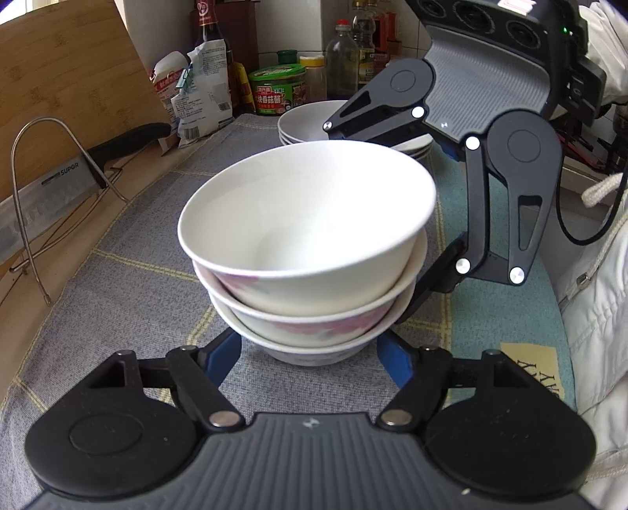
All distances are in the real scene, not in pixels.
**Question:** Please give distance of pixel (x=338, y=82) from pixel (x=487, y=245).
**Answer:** around 0.507 meters

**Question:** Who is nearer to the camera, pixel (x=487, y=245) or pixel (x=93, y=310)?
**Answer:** pixel (x=487, y=245)

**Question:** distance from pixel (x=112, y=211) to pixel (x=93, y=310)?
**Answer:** around 0.144 meters

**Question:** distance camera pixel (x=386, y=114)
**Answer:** around 0.162 meters

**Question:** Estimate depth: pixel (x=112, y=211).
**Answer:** around 0.277 meters

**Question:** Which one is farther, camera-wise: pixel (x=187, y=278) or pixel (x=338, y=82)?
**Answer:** pixel (x=338, y=82)

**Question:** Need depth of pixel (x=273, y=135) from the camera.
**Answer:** around 0.382 meters

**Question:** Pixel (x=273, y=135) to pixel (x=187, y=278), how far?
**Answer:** around 0.262 meters

